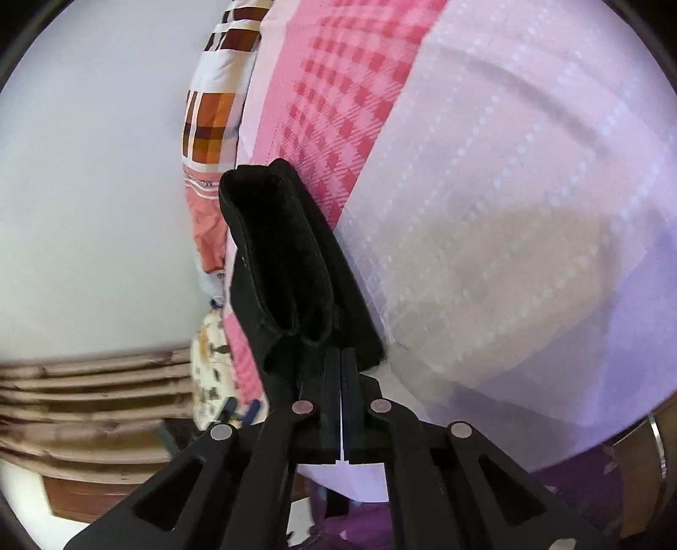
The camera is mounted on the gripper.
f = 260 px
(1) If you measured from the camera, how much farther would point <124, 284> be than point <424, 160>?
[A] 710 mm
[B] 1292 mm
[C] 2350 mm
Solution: [A]
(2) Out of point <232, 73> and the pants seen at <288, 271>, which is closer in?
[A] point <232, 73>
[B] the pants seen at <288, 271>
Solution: [B]
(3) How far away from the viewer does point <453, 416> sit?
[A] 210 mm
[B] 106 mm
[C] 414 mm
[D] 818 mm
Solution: [B]
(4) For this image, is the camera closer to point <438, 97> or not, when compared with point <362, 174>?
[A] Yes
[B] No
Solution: [A]
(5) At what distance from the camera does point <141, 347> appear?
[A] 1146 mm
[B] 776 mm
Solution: [A]
